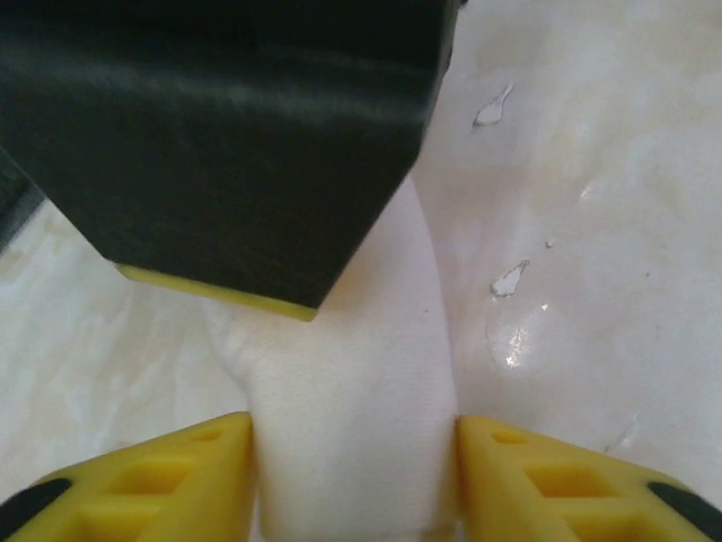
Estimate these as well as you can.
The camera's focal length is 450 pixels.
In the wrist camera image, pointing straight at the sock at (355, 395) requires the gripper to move up.
